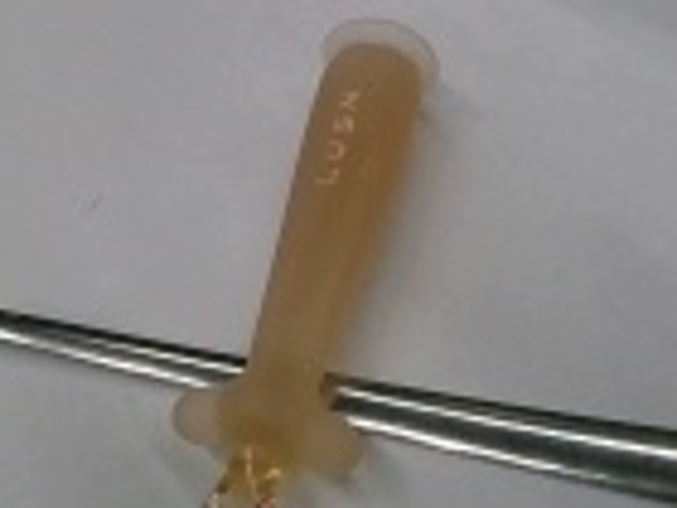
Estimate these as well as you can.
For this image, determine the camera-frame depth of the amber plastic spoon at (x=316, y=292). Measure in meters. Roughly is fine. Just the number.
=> 0.16
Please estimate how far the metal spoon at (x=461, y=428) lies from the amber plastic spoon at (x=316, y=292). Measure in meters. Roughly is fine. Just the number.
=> 0.03
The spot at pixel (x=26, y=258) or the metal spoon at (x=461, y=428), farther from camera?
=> spot at pixel (x=26, y=258)
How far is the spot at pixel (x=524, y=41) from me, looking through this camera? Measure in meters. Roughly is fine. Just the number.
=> 0.20
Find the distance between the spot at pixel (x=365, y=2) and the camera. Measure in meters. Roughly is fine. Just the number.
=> 0.21
